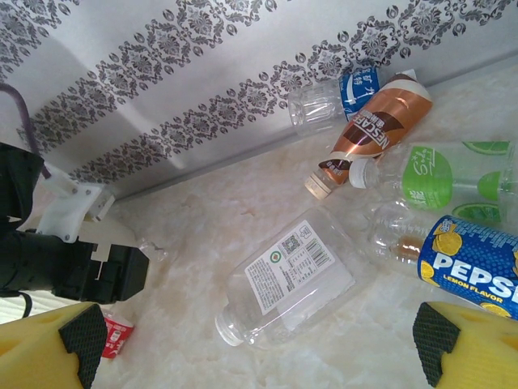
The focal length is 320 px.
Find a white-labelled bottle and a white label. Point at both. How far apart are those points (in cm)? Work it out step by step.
White-labelled bottle: pixel (308, 271), depth ≈ 29.2 cm
White label: pixel (299, 255), depth ≈ 30.9 cm
Gap across the image ≈ 1.3 cm
Depth gap = 30.9 - 29.2 = 1.7 cm
Total distance = √(gap across the image² + depth gap²) = √(1.3² + 1.7²) = 2.1 cm
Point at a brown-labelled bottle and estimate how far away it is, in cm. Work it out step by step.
Pixel: (401, 103)
Opposite edges: (312, 193), (420, 84)
Span in pixels = √((420 - 312)² + (193 - 84)²) = 153 px
True span ≈ 16.3 cm
Distance from the camera = focal length · true span / span in pixels = 320 · 16.3 / 153 = 34.1 cm
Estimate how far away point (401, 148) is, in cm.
30.2
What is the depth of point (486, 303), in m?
0.212
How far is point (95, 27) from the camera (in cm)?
43.1
